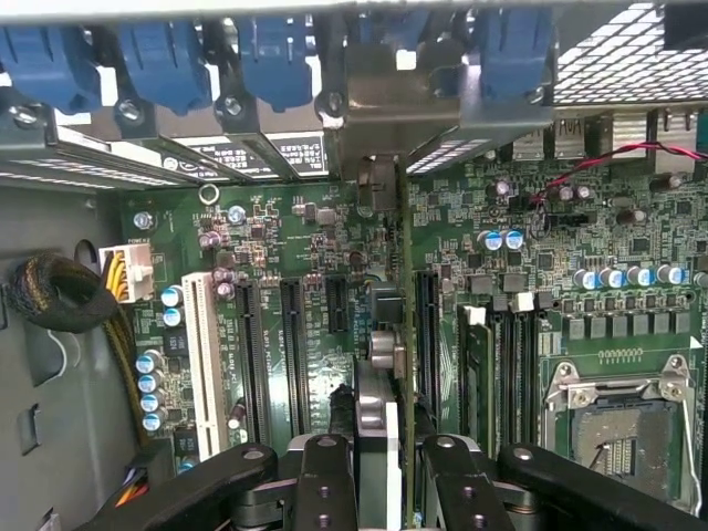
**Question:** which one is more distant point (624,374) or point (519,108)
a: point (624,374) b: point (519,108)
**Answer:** a

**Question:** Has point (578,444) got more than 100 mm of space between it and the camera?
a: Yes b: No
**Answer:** a

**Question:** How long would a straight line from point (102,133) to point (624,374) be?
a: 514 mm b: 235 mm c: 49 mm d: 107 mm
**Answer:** b

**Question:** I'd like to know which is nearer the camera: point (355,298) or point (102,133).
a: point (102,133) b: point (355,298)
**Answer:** a

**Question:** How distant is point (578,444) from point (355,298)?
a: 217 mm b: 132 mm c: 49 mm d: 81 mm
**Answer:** b

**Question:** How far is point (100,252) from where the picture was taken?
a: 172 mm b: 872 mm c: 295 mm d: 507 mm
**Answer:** a

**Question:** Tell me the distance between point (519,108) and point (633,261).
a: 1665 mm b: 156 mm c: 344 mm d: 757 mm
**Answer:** b

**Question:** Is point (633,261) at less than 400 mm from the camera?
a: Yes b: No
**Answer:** a

